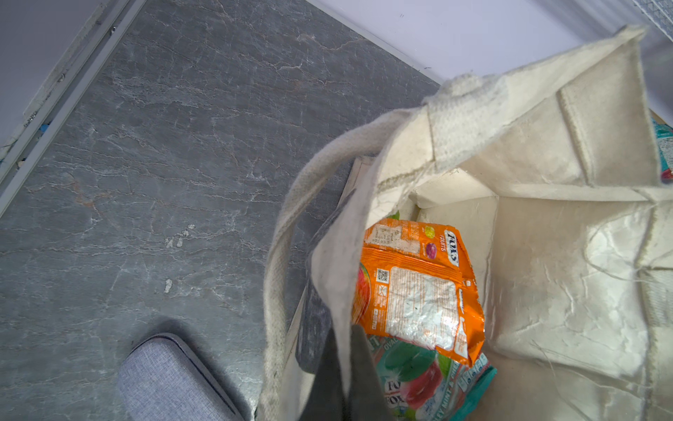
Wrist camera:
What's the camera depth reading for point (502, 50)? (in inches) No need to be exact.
17
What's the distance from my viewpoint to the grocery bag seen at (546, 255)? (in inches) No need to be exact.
9
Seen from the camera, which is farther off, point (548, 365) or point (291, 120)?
point (291, 120)
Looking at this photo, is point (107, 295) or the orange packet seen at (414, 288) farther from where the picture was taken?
point (107, 295)
